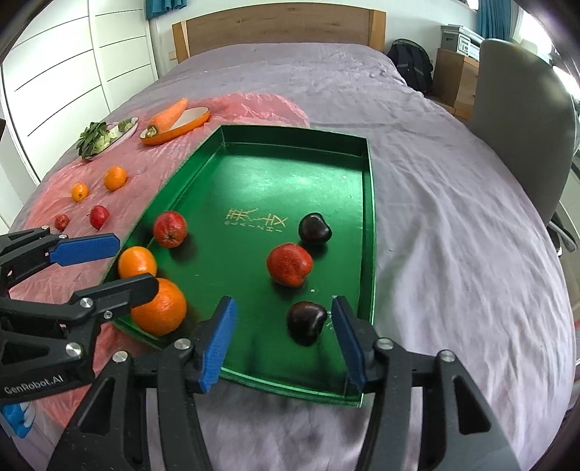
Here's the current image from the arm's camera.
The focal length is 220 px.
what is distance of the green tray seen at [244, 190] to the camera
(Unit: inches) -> 9.8 inches
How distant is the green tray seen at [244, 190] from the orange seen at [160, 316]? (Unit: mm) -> 167 millimetres
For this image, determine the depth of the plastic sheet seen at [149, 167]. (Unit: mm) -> 293 millimetres
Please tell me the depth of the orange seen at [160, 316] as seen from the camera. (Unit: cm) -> 12.9 centimetres
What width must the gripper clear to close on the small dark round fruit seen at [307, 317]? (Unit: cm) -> 2.5 centimetres
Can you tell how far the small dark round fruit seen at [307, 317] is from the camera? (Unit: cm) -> 14.2 centimetres
